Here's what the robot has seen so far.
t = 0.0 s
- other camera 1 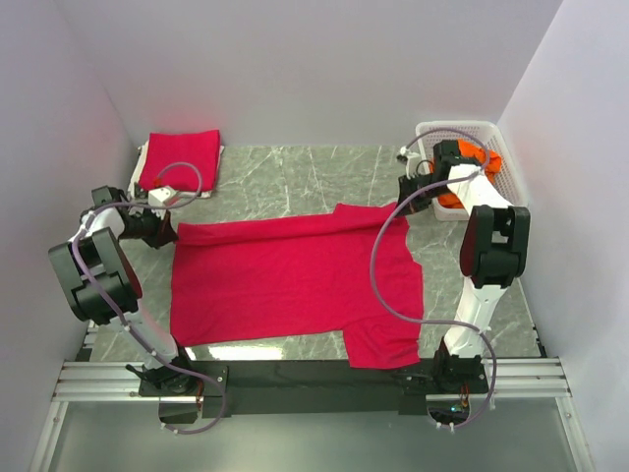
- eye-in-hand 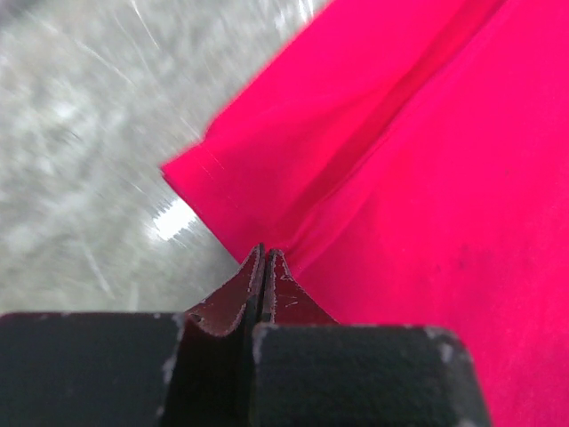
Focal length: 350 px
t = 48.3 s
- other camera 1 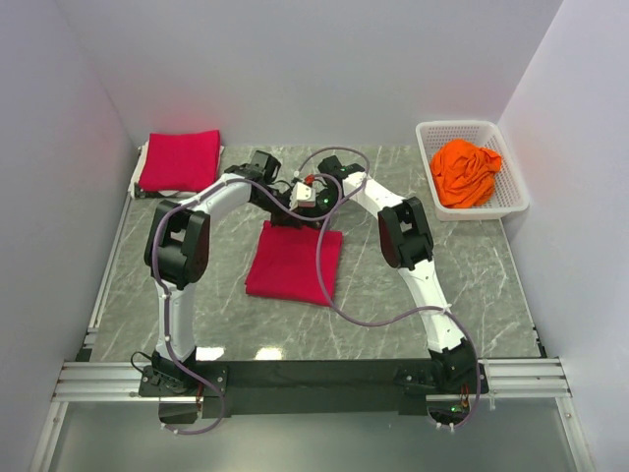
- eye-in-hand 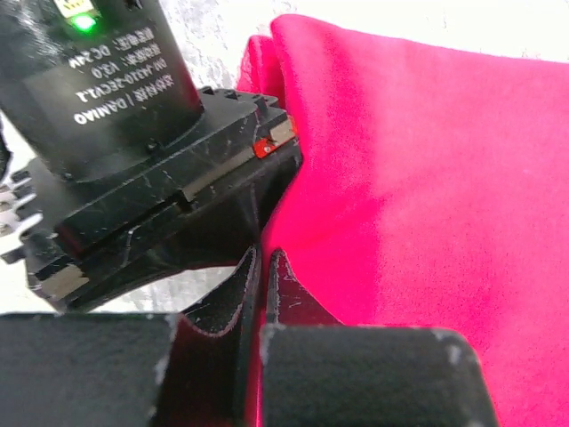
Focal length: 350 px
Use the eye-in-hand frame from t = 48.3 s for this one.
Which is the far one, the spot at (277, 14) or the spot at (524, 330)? spot at (277, 14)
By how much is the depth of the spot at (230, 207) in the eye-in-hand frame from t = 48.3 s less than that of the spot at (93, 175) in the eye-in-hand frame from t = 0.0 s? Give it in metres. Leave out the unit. 0.050
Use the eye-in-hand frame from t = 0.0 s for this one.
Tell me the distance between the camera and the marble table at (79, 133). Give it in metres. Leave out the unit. 0.181
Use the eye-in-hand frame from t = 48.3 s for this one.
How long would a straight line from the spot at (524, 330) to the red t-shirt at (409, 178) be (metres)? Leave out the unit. 0.099
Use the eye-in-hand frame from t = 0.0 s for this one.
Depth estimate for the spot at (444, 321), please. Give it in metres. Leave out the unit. 0.207
